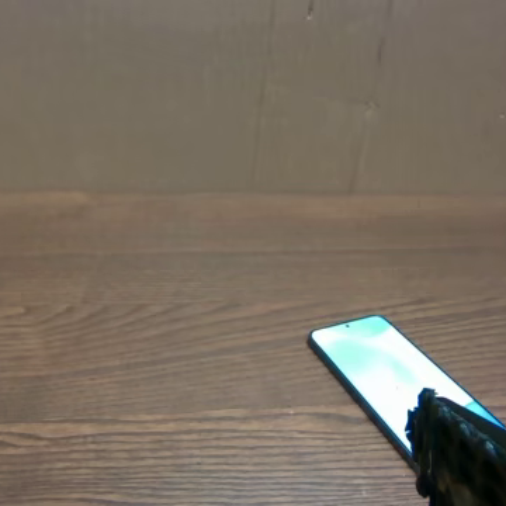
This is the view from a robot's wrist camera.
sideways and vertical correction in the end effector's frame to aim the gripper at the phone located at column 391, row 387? right 134 millimeters, then down 153 millimeters
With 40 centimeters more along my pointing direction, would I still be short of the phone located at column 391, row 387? no
